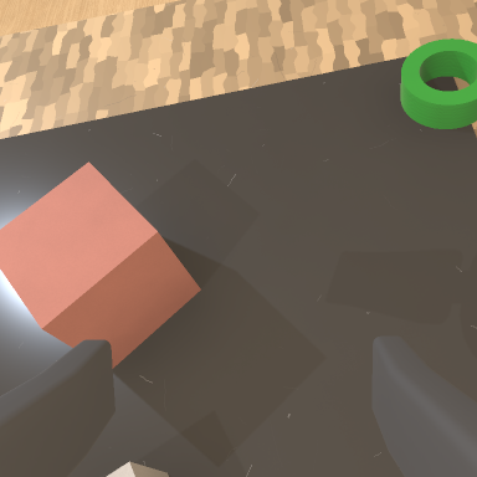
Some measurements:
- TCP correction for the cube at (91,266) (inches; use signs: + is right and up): [-3, 0]
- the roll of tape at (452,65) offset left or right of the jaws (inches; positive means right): 4
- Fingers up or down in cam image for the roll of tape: up
